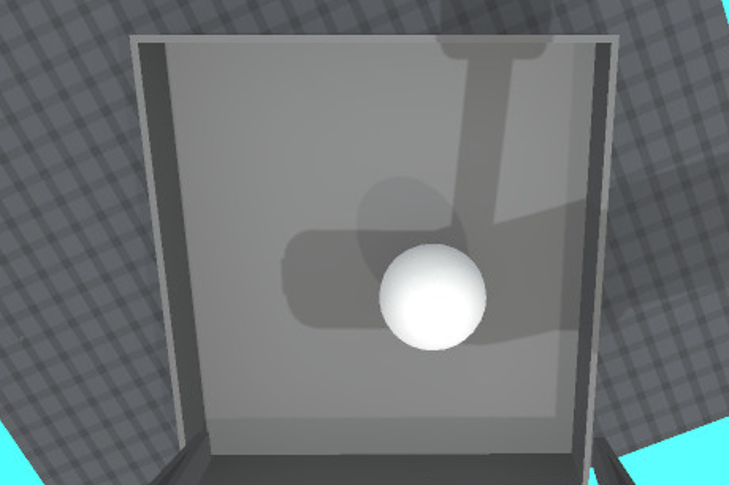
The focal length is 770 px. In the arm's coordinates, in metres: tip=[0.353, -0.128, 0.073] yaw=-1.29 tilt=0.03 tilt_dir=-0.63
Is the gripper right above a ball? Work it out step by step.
Ball: at (433, 297)
Going straight down, the gripper lands at: (414, 292)
Error right in the image ≈ 0.007 m
Error up in the image ≈ -0.001 m
Image right, in the arm's axes = (cos(yaw), sin(yaw)) = (cos(-1.29), sin(-1.29)) = (0.277, -0.961)
Image up, in the arm's axes = (-sin(yaw), cos(yaw)) = (0.961, 0.277)
Move = error right × image right + error up × image up = 0.007 × (0.277, -0.961) + (-0.001) × (0.961, 0.277) = (0.001, -0.007) m
Goal = tip + move = (0.353, -0.128) + (0.001, -0.007) = (0.354, -0.135) m
Length of the move = √(0.001² + (-0.007)²) = 0.007 m
Lined up (within 0.02 m)? 0.007 < 0.02, so yes
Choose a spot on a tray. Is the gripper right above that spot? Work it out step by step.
Tray: at (319, 230)
Going straight down, the gripper lands at: (414, 292)
Error right in the image ≈ -0.038 m
Error up in the image ≈ 0.013 m
Image right, in the arm's axes = (cos(yaw), sin(yaw)) = (cos(-1.29), sin(-1.29)) = (0.277, -0.961)
Image up, in the arm's axes = (-sin(yaw), cos(yaw)) = (0.961, 0.277)
Move = error right × image right + error up × image up = -0.038 × (0.277, -0.961) + 0.013 × (0.961, 0.277) = (0.002, 0.040) m
Goal = tip + move = (0.353, -0.128) + (0.002, 0.040) = (0.355, -0.088) m
Length of the move = √(0.002² + 0.040²) = 0.040 m
Lined up (within 0.02 m)? 0.040 ≥ 0.02, so no
